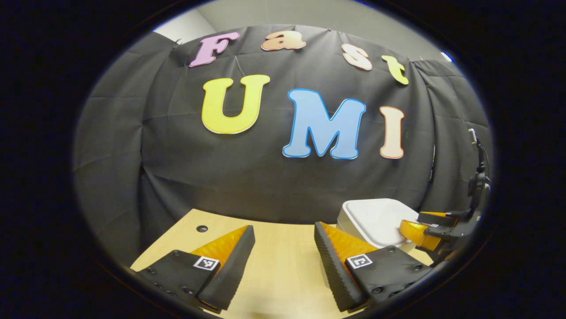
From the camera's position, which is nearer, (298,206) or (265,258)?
(265,258)

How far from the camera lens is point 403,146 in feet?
1.568

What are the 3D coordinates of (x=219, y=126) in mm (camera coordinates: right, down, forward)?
(-242, -165, 499)

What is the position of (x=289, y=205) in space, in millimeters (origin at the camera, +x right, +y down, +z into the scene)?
(31, 199, 557)

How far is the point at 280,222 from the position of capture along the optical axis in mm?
575

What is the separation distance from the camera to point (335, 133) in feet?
1.592

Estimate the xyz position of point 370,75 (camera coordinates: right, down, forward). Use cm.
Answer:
(41.3, -45.9, 43.7)

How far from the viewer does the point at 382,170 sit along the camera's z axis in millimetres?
525

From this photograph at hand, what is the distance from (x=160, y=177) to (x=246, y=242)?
76.7 centimetres

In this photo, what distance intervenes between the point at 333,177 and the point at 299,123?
0.895 feet

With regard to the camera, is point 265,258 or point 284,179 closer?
point 265,258

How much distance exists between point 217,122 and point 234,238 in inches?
20.24

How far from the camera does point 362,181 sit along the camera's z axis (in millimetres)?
538

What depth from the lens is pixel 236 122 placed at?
0.495m

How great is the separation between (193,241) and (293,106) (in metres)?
0.710

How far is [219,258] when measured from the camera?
0.070 metres

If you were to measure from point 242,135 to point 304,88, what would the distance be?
317 mm

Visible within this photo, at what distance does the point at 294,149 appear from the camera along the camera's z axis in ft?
1.636

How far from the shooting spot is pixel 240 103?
19.38 inches

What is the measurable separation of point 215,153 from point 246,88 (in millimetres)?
321
